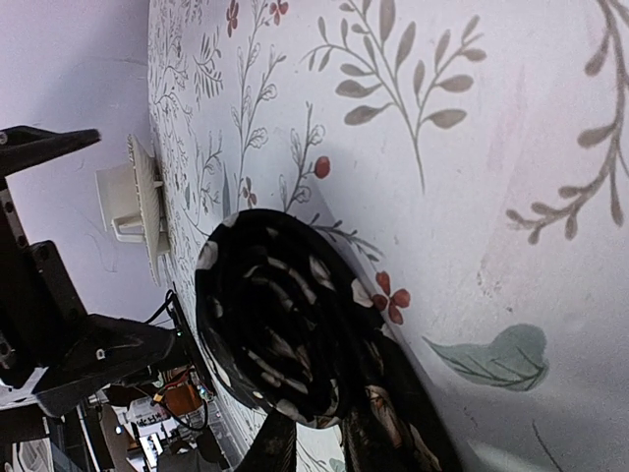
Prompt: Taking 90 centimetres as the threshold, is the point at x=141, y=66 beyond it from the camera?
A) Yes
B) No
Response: B)

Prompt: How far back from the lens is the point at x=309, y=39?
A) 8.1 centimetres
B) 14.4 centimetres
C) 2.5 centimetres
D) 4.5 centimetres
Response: A)

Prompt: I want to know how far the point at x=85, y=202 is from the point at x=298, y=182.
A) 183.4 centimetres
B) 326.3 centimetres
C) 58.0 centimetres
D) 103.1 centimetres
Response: C)

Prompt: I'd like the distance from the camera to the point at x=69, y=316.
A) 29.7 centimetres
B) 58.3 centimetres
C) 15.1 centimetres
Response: C)

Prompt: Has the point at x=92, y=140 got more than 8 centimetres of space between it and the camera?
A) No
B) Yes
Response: B)

